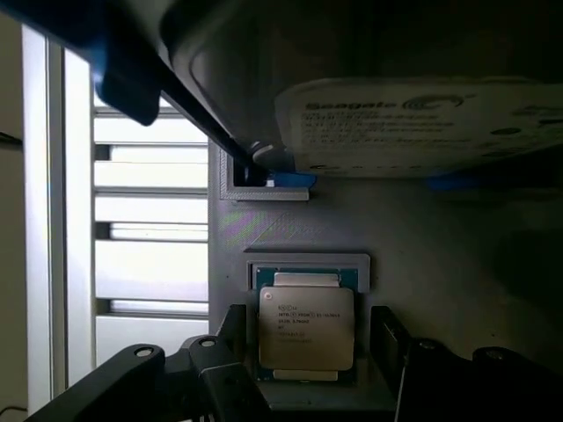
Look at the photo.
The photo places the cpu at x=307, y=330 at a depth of 147 millimeters.
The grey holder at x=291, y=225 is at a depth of 161 millimeters.
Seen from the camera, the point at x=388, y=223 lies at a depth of 159 millimeters.
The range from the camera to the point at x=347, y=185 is 160 millimeters.
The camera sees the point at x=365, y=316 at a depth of 161 millimeters.
